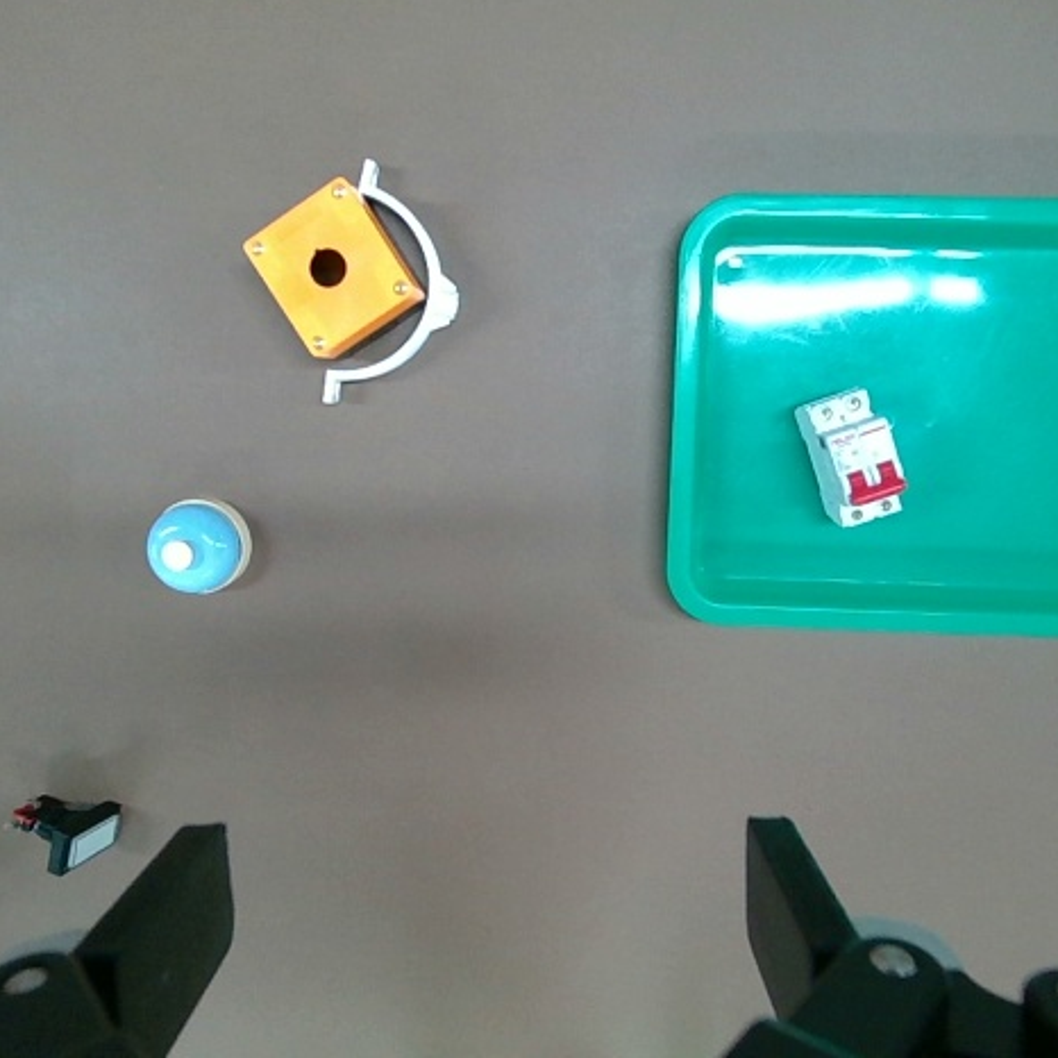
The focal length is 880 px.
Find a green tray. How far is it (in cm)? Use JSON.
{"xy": [723, 559], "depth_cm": 57.8}
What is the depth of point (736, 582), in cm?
57.6
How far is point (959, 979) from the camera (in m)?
0.105
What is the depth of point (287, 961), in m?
0.644
